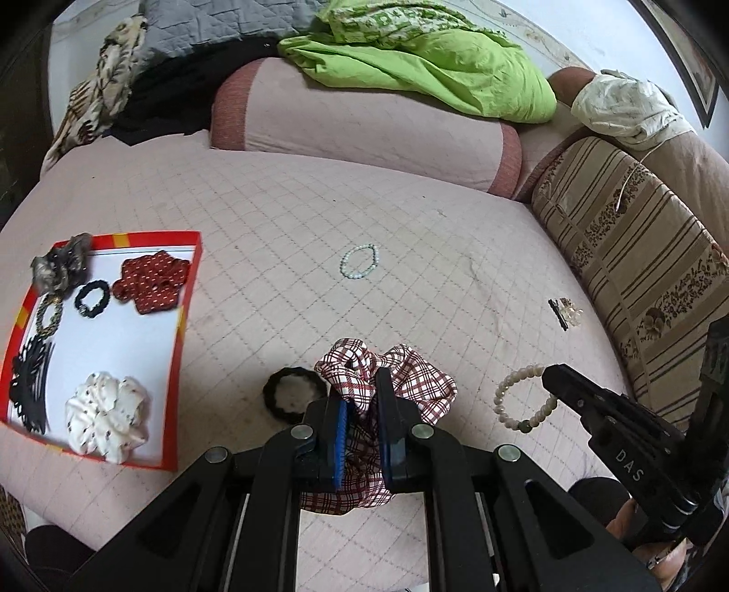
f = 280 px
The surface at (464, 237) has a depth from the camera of 46.6cm.
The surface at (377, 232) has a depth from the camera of 41.3cm.
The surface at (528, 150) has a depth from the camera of 61.6cm.
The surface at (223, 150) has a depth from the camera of 49.1cm.
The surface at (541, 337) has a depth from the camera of 36.4cm.
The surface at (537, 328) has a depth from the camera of 37.6cm.
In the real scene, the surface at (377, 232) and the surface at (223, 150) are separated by 40.6cm, point to point.
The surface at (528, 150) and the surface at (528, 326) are 58.0cm apart.
